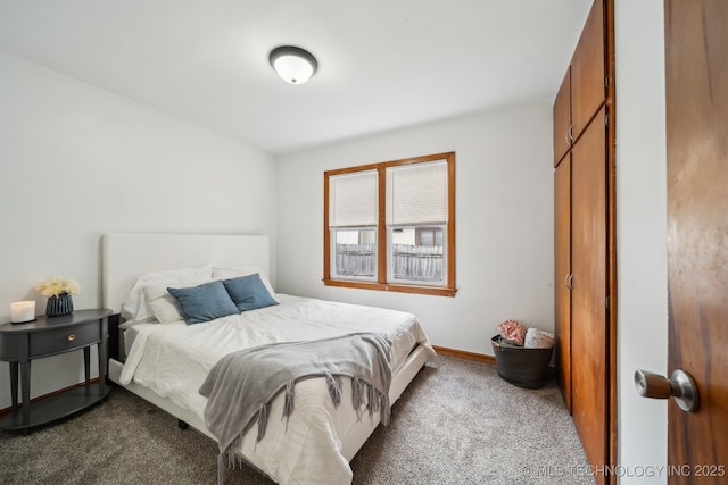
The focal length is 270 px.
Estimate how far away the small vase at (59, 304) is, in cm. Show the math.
Edges: (46, 304), (73, 304)
Physical size ≈ 20.3 cm
Apparent size = 73 − 46 = 27 px
Depth = focal length × physical size / apparent size = 270 × 20.3 / 27 = 203.0 cm
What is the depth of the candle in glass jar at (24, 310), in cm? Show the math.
Edges: (10, 312), (35, 312)
Physical size ≈ 17.8 cm
Apparent size = 35 − 10 = 25 px
Depth = focal length × physical size / apparent size = 270 × 17.8 / 25 = 192.2 cm
